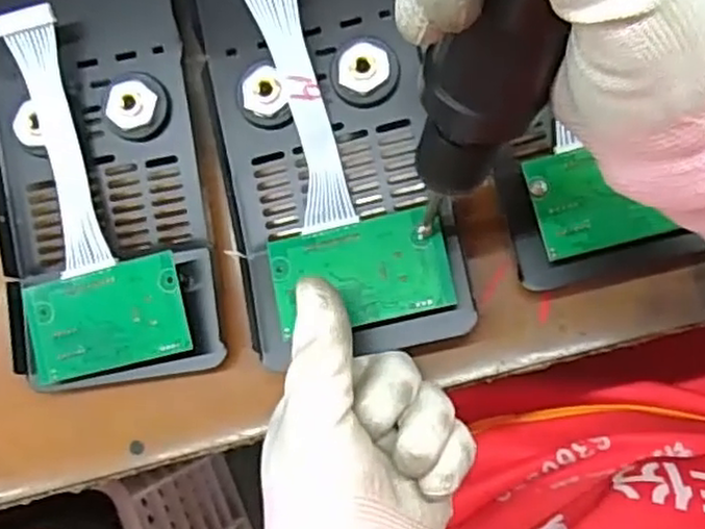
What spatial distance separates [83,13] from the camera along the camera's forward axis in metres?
0.35

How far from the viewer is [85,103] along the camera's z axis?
346mm

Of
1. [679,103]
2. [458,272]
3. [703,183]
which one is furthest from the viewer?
[458,272]

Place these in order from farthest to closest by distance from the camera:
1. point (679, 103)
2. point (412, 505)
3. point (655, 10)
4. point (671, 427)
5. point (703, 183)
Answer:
point (671, 427), point (412, 505), point (703, 183), point (679, 103), point (655, 10)

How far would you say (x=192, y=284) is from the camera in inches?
13.21

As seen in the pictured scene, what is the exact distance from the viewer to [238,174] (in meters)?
0.33

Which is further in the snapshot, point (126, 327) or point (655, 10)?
point (126, 327)

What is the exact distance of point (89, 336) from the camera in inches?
12.83

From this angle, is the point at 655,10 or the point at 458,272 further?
the point at 458,272

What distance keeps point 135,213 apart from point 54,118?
54 millimetres

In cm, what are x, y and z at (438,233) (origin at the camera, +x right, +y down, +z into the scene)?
(3.6, -1.3, 30.5)

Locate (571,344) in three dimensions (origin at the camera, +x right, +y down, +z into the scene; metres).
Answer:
(0.097, 0.036, 0.320)

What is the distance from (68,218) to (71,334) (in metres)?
0.05

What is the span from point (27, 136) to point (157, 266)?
0.09 m

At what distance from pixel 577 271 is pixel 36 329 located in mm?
242

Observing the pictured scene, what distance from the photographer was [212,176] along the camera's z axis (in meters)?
0.33

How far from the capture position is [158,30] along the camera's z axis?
0.34 m

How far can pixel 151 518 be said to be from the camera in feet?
2.72

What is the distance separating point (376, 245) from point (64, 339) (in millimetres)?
147

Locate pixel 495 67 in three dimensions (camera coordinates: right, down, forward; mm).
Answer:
(39, -54, 201)

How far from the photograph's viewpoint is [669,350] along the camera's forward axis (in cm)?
49.2

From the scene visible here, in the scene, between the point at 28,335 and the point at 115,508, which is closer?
the point at 28,335

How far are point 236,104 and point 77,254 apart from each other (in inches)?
3.88
